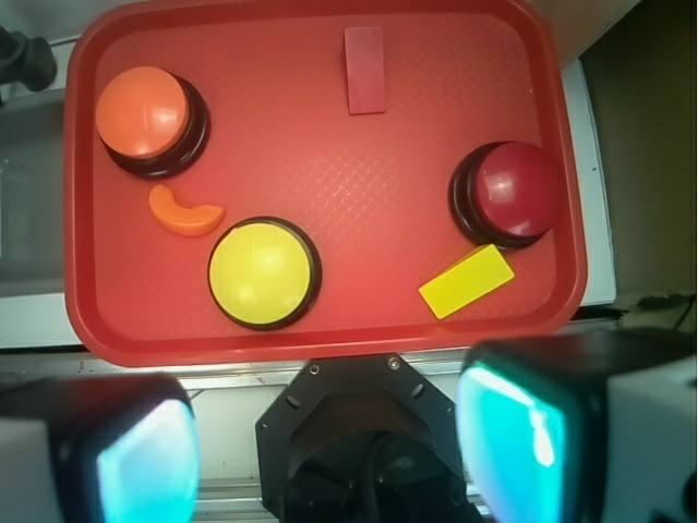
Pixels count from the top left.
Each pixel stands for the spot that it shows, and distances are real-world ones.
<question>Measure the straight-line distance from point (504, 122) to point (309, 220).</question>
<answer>185 millimeters</answer>
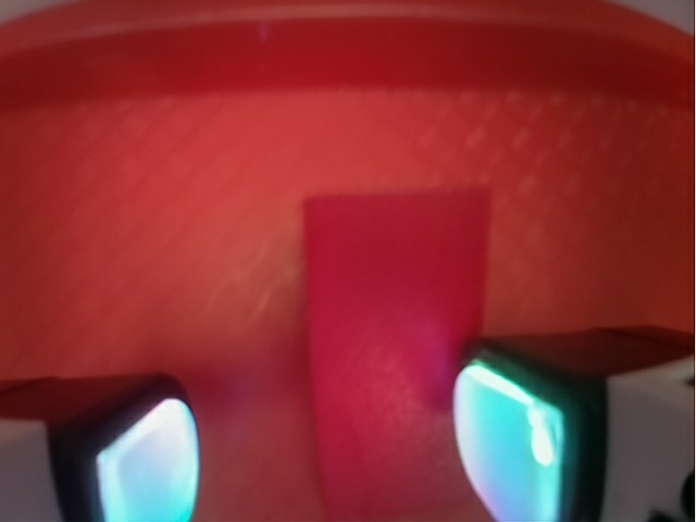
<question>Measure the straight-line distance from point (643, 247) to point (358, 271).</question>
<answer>74 millimeters</answer>
